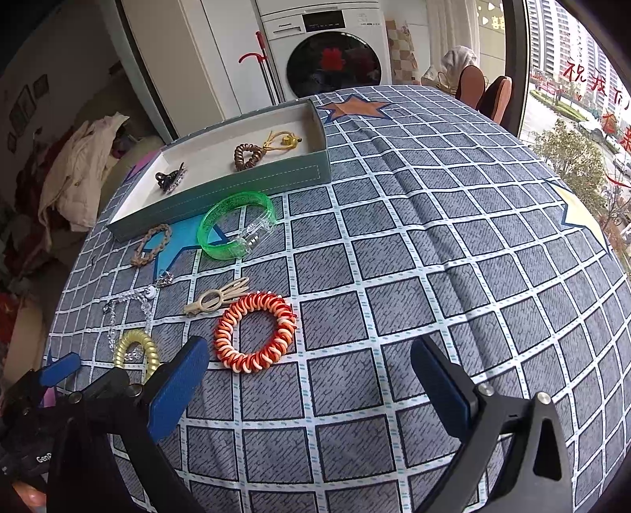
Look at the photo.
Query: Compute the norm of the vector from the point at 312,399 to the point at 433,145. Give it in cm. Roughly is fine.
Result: From the point at 312,399 to the point at 433,145 it is 30 cm.
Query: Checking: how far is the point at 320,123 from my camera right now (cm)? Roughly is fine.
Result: The point at 320,123 has a depth from the camera of 26 cm.
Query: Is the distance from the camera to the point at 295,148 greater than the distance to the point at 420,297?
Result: yes
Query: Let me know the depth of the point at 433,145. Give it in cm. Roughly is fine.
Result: In this image, the depth of the point at 433,145 is roughly 26 cm.
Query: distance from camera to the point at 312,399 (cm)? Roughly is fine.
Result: The point at 312,399 is at a depth of 12 cm.
